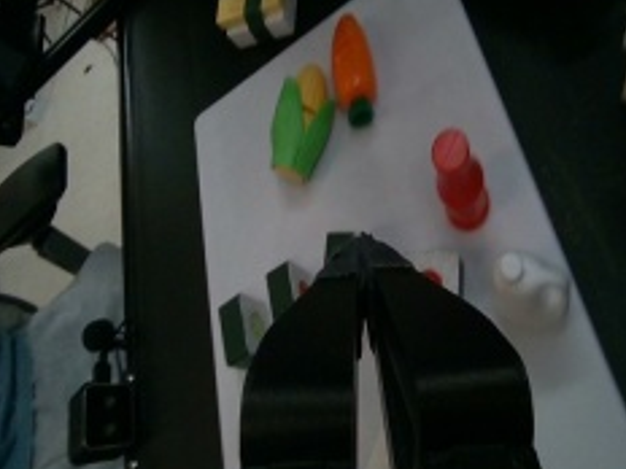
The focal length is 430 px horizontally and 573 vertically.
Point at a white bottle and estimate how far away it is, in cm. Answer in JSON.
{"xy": [530, 292], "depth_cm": 27.3}
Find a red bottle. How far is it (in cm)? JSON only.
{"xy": [460, 187], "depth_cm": 28.3}
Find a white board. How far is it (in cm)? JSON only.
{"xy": [433, 71], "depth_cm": 39.9}
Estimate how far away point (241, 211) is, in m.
0.435
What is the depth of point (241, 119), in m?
0.486
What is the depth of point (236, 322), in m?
0.344
